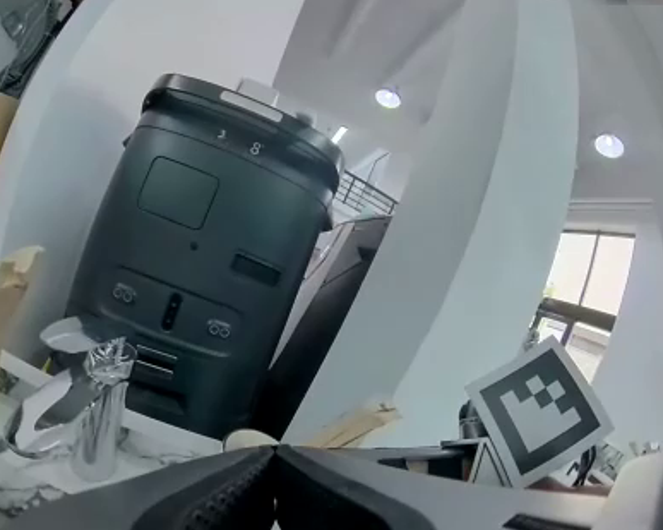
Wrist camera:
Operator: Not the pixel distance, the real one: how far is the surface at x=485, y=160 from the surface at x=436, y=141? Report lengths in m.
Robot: 0.197
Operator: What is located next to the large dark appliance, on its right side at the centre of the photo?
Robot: A broad white column or wall stands to the right of the large dark appliance.
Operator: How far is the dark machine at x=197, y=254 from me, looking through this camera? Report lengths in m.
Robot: 0.505
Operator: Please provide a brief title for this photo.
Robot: Tilted indoor view from a gripper
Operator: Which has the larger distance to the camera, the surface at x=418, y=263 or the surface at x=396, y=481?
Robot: surface at x=418, y=263
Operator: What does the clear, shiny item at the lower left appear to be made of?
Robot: It appears to be made of transparent plastic or glass.
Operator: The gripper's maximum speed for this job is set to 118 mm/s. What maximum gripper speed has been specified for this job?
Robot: The maximum gripper speed specified is 118 mm/s.
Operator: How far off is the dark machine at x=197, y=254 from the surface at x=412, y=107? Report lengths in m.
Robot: 6.319
